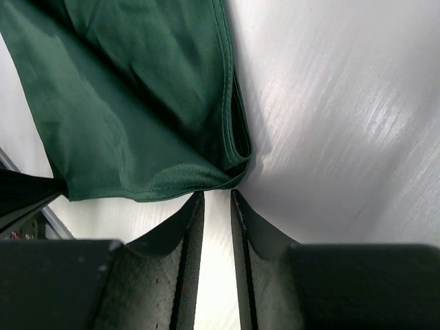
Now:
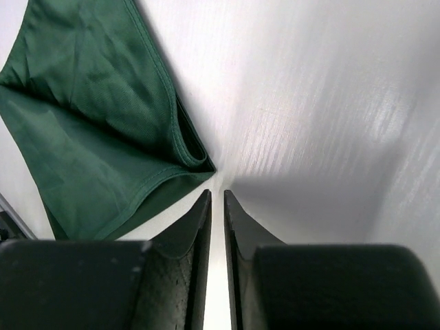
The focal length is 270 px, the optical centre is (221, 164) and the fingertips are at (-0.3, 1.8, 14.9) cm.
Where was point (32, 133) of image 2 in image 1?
[32, 51]
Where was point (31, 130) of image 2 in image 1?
[30, 48]
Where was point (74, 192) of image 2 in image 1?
[72, 134]
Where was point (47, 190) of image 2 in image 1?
[42, 121]
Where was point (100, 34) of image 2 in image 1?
out of view
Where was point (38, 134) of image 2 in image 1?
[39, 55]
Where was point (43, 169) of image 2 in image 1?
[39, 98]
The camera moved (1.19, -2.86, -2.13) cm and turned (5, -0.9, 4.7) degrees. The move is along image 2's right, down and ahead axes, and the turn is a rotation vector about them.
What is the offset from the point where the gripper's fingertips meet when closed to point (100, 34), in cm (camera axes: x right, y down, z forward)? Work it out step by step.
Match in image 1: out of view, so can't triangulate
Depth ~ 20.6 cm
Right of the camera ~ -9.4 cm
Down from the camera ~ -10.1 cm
Offset = (right, down, depth) - fingertips = (-9.4, -10.1, 20.6) - (-0.3, 1.8, 14.9) = (-9.1, -11.9, 5.7) cm
Would the fingertips close on that exact spot? no
